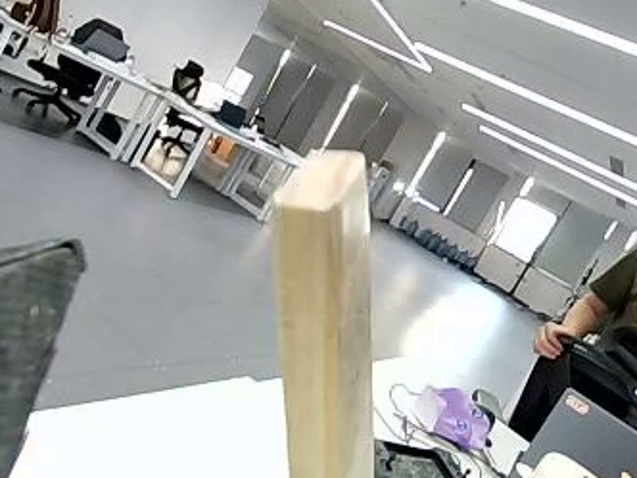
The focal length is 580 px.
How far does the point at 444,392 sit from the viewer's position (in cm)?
109.0

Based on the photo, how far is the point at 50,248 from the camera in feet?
0.301

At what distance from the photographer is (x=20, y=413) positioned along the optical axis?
8.4 cm

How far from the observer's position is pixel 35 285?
0.283 ft

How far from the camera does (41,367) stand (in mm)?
92

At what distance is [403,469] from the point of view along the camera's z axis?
0.802m
